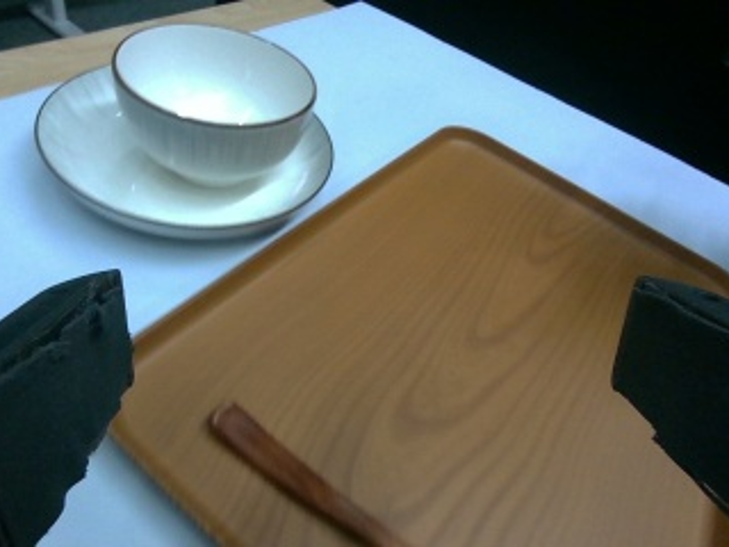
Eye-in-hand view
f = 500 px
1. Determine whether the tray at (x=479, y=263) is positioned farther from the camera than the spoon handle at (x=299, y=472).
Yes.
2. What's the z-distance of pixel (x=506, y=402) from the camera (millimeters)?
264 millimeters.
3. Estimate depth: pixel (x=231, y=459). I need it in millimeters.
203 millimeters.
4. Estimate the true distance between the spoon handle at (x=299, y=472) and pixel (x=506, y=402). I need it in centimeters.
11.8 centimeters.
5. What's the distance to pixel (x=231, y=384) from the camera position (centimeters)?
22.6 centimeters.
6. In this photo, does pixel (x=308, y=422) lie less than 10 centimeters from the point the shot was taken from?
No.
